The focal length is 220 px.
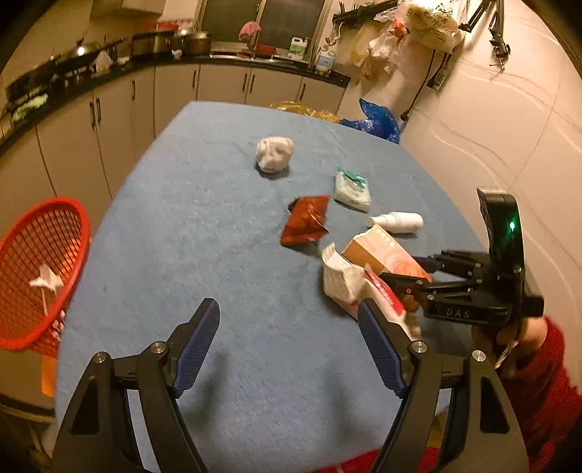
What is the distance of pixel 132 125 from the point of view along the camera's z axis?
1024mm

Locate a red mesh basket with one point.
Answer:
[40,269]

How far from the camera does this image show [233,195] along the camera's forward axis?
25.8 centimetres

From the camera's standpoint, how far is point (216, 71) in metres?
1.145

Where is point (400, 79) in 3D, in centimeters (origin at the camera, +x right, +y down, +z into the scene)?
(54.2, -78.5, 76.9)

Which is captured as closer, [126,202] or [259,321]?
[259,321]

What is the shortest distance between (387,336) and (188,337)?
82mm

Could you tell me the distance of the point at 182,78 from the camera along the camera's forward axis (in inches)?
44.21

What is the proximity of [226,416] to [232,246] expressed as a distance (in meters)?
0.149

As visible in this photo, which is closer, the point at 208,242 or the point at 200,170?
the point at 208,242

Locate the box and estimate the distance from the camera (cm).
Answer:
(386, 255), 22.2 cm

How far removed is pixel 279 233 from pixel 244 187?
0.277ft

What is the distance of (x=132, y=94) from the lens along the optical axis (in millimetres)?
870

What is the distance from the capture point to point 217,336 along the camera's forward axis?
0.149 meters

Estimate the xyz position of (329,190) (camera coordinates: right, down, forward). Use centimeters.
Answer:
(6.1, -7.7, 32.2)

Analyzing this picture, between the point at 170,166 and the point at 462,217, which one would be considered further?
the point at 462,217

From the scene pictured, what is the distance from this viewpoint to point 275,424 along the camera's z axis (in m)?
0.115

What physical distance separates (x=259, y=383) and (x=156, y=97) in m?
1.828

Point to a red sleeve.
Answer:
(546, 364)

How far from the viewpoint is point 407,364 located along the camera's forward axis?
64 mm
